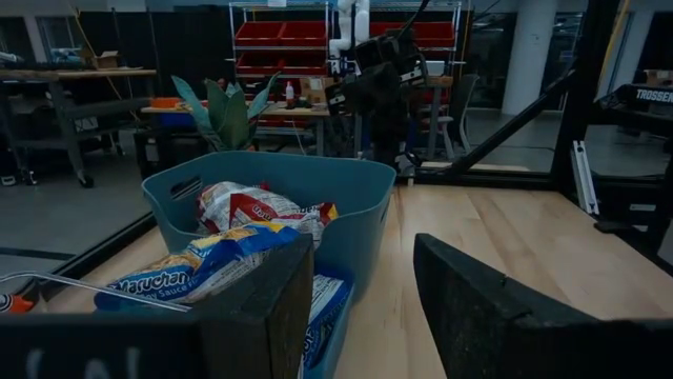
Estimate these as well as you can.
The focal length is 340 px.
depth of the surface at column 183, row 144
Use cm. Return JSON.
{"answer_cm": 263.0}
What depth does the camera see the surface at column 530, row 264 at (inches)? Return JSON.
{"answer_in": 17.4}
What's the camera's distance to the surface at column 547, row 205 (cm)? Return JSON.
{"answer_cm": 63.1}
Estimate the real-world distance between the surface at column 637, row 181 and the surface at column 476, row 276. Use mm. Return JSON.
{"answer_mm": 830}
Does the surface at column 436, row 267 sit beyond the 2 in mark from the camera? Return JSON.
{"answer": true}
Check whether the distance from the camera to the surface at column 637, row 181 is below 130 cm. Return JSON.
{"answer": true}
